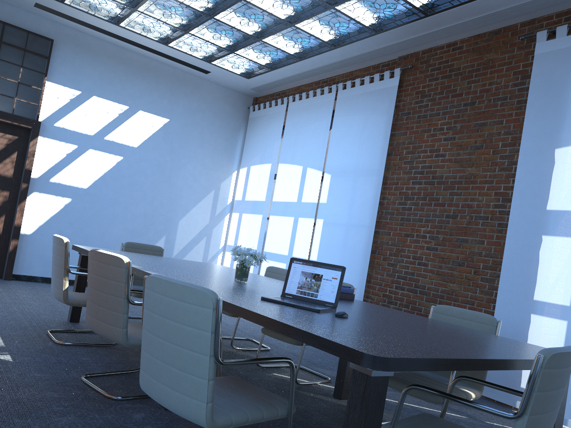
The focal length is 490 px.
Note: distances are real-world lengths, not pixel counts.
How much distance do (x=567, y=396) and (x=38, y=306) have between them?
5582 millimetres

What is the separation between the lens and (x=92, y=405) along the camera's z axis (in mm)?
3006

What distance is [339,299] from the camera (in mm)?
4026

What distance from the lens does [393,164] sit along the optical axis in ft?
21.3

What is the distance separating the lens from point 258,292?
134 inches

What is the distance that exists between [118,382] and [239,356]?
63.6 inches

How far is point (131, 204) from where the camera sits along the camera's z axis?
8462 millimetres

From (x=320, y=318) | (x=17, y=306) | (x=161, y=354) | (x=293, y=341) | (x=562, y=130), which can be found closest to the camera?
(x=161, y=354)

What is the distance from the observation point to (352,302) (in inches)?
154

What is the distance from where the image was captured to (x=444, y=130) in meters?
5.94

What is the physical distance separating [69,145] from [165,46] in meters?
2.18

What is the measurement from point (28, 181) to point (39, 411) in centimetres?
556

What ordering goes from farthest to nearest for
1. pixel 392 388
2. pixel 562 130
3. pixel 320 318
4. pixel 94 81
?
1. pixel 94 81
2. pixel 562 130
3. pixel 392 388
4. pixel 320 318

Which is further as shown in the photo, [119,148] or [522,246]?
[119,148]

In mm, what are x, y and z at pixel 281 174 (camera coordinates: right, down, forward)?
(-71, -1013, 8400)

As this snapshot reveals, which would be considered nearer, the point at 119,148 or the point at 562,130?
the point at 562,130

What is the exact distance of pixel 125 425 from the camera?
2.79 metres

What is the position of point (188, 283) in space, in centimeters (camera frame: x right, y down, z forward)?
(-40, 21, 206)

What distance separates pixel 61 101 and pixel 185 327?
6.89 m

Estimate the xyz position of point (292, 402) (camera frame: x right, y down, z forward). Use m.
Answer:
(0.03, 0.80, 2.33)

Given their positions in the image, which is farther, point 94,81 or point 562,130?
point 94,81

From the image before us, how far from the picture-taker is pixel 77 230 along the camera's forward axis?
797cm

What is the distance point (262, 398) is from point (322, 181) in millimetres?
6275
